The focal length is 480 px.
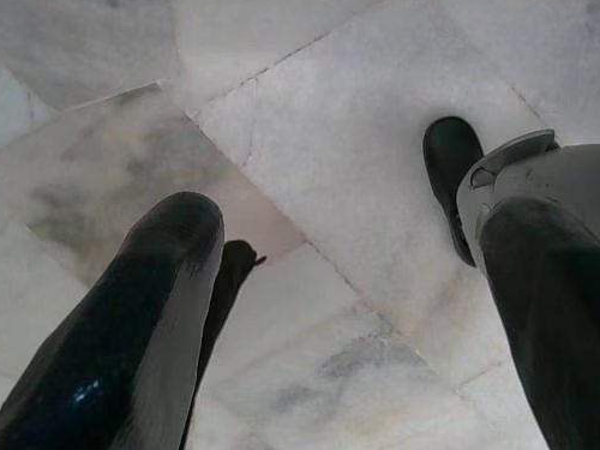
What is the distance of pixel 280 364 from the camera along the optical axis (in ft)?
2.29

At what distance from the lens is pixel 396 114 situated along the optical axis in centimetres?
58.5

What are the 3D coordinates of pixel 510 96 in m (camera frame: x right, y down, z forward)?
(0.252, -0.153, 0.561)

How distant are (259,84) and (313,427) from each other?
1.611ft

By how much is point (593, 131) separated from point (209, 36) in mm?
476

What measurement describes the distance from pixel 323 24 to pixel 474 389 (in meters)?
0.52

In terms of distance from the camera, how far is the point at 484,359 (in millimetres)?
649

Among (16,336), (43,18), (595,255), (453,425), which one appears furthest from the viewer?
(16,336)

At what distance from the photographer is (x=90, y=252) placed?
693mm

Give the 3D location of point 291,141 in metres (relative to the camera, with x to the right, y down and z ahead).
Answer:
(-0.010, -0.107, 0.610)

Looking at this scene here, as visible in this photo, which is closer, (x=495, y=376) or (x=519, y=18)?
(x=519, y=18)

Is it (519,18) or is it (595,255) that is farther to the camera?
(519,18)

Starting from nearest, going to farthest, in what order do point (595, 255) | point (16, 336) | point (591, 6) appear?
point (595, 255) → point (591, 6) → point (16, 336)

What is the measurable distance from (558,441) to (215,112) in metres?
0.59

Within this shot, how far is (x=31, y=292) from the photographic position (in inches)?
28.70

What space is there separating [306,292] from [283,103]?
9.88 inches

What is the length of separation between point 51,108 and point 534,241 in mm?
690

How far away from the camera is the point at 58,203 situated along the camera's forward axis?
26.78 inches

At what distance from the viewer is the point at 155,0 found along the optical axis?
0.58m

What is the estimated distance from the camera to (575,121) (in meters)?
0.56

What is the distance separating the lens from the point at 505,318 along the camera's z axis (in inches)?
3.64

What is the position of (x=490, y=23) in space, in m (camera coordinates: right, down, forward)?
(0.222, -0.235, 0.544)

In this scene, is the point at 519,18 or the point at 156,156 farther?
the point at 156,156
